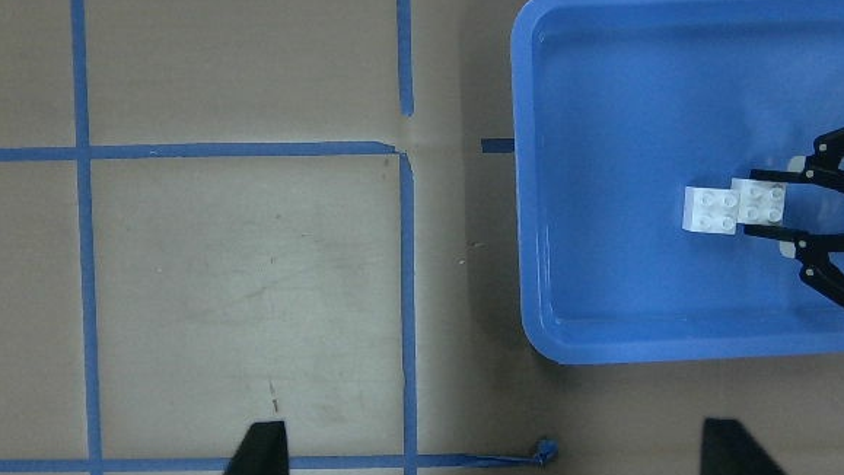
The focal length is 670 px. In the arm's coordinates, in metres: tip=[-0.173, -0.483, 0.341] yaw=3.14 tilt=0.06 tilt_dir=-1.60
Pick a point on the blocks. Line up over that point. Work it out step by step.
Blocks: at (714, 210)
Where the gripper would land: (462, 237)
Gap right in the picture ≈ 0.183 m
Gap up in the picture ≈ 0.021 m
Picture right, in the arm's axes = (cos(yaw), sin(yaw)) = (cos(3.14), sin(3.14)) = (-1.000, 0.002)
Picture up, in the arm's axes = (-sin(yaw), cos(yaw)) = (-0.002, -1.000)
Move = gap right · picture right + gap up · picture up = 0.183 · (-1.000, 0.002) + 0.021 · (-0.002, -1.000) = (-0.183, -0.021) m
Target = tip + move = (-0.173, -0.483) + (-0.183, -0.021) = (-0.356, -0.504) m
Distance to move = √((-0.183)² + (-0.021)²) = 0.184 m
Lined up before the move (within 0.02 m)? 0.184 ≥ 0.02, so no
